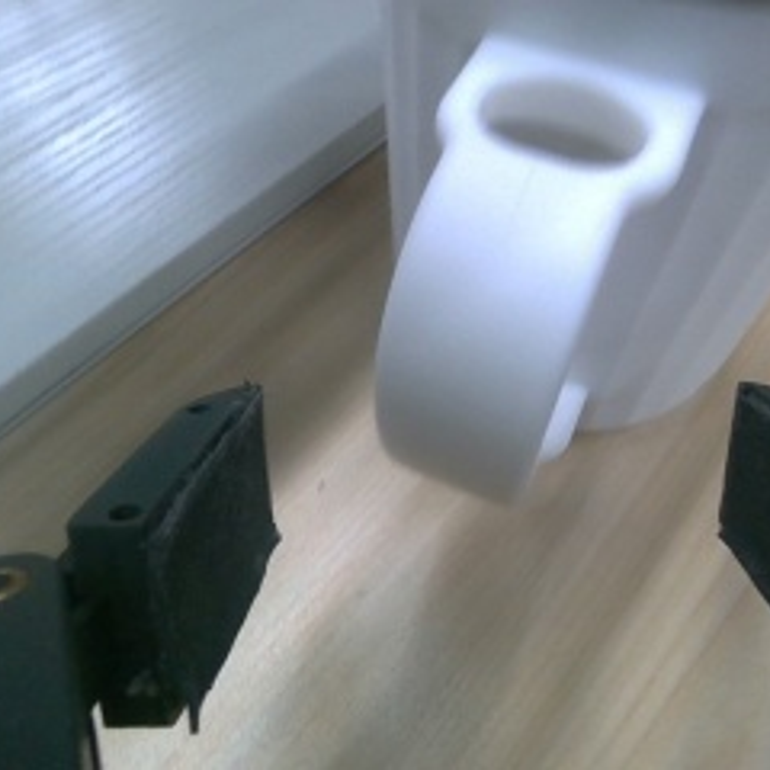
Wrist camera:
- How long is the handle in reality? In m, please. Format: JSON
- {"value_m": 0.051}
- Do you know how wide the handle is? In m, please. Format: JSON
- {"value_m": 0.020}
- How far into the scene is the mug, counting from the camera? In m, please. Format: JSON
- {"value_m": 0.075}
